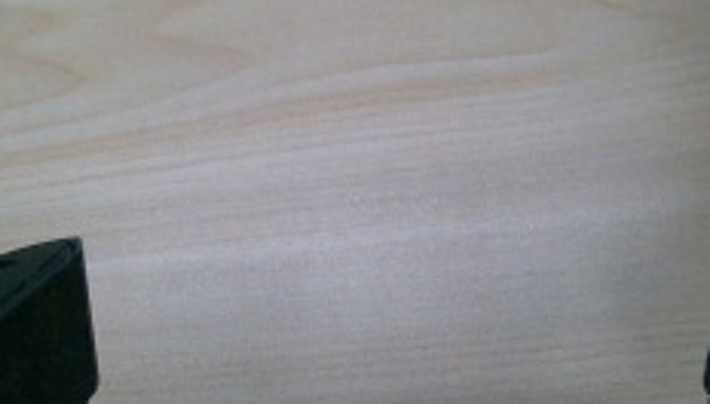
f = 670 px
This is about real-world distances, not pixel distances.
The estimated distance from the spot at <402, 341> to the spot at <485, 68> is 7.0 centimetres.
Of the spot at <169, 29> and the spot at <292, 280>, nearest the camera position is the spot at <292, 280>.
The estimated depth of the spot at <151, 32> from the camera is 17.3 centimetres.
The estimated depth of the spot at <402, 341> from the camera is 13.2 centimetres.
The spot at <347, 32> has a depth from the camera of 16.9 centimetres.
